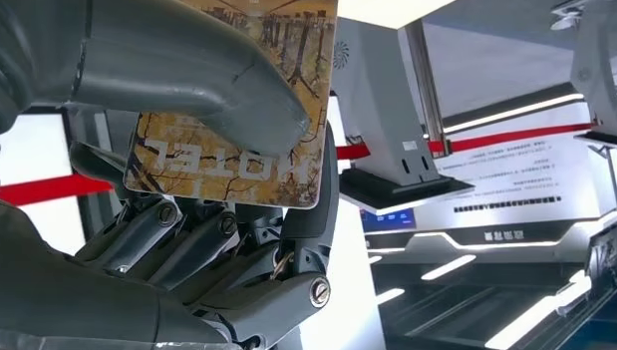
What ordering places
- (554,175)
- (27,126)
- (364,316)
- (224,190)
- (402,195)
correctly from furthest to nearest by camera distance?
(554,175), (364,316), (27,126), (402,195), (224,190)

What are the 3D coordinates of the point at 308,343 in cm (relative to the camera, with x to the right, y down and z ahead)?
(-0.2, 131.7, 328.4)

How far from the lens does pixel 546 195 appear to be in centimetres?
601.0

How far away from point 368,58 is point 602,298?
13.498 feet

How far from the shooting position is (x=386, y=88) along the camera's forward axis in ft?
4.63

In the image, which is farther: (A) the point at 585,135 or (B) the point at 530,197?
(B) the point at 530,197

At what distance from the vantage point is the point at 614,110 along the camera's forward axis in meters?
2.88

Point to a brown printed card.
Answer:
(298, 49)

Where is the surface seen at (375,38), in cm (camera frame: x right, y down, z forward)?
(21.7, -44.5, 143.3)

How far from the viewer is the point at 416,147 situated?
4.640 feet

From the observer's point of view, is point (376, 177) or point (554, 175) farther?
point (554, 175)

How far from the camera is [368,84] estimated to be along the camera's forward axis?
137.9 cm

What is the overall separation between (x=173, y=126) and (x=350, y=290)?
3.66 m

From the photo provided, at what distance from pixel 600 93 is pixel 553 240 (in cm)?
354.8

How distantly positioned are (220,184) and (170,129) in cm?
2.2

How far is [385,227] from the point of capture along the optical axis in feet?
23.02

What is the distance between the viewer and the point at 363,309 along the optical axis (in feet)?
12.06

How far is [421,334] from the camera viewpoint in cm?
424.7
